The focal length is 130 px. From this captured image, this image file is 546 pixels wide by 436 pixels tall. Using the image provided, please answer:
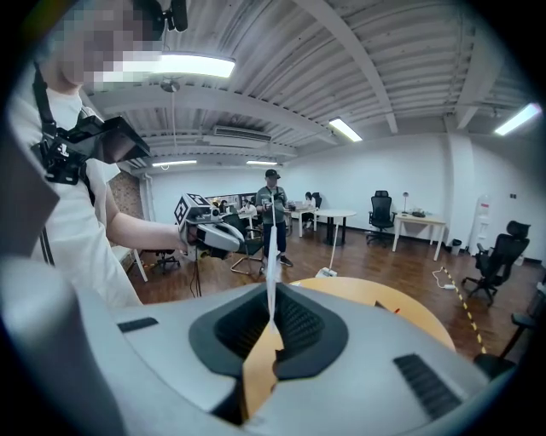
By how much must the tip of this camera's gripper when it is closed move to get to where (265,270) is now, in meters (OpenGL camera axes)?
(-0.103, -0.865, -1.986)

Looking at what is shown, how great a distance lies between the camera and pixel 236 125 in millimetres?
2590

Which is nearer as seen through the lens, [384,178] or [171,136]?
[171,136]

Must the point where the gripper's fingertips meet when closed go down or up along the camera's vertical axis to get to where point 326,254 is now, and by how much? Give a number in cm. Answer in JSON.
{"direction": "down", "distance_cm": 71.8}

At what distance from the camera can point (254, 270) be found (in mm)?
2141

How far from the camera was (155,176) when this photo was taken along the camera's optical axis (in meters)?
3.494

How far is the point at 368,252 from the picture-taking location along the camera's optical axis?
2.225m

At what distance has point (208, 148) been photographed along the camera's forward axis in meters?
3.799

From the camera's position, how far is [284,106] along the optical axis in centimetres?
197.8

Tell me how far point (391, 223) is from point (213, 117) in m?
4.382

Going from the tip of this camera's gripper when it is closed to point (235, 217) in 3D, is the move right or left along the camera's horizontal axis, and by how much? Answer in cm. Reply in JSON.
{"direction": "left", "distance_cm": 68.3}

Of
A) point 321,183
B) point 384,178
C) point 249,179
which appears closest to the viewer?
point 384,178

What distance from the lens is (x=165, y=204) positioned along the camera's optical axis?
12.772 ft

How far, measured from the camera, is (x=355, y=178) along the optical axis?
3189 millimetres

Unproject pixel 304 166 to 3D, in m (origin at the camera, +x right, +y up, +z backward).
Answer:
(1.183, 1.868, -4.506)

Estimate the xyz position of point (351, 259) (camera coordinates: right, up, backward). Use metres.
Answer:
(1.486, -0.806, -2.135)

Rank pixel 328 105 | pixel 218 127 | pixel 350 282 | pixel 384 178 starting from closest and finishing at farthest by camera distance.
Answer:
1. pixel 350 282
2. pixel 328 105
3. pixel 218 127
4. pixel 384 178

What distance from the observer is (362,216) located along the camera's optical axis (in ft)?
10.663

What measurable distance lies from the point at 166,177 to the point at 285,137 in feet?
14.101

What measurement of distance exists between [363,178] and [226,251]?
3933mm

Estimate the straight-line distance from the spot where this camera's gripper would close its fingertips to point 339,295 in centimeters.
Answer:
73.1

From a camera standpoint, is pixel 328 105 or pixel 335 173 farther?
pixel 335 173

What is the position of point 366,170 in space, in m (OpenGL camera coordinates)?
(2.540, 1.244, -2.901)

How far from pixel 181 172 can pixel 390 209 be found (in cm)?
658.0

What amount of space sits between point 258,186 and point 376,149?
4.726 metres

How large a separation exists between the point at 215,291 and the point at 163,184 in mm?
4327

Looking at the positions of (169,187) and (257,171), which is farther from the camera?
(257,171)
